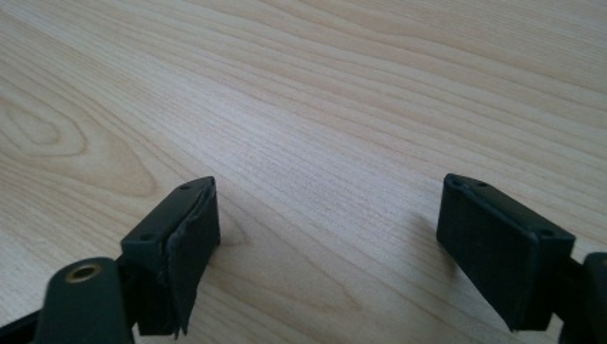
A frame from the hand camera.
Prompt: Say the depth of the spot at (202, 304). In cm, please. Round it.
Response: I'd estimate 11 centimetres.

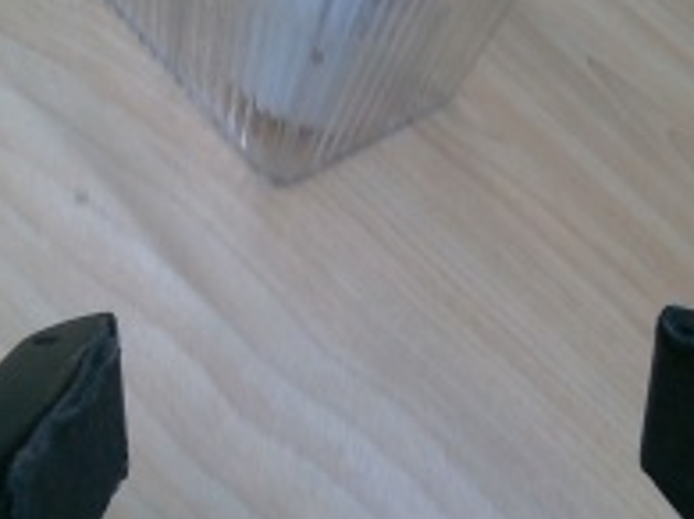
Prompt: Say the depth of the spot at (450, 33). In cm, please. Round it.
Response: I'd estimate 21 centimetres.

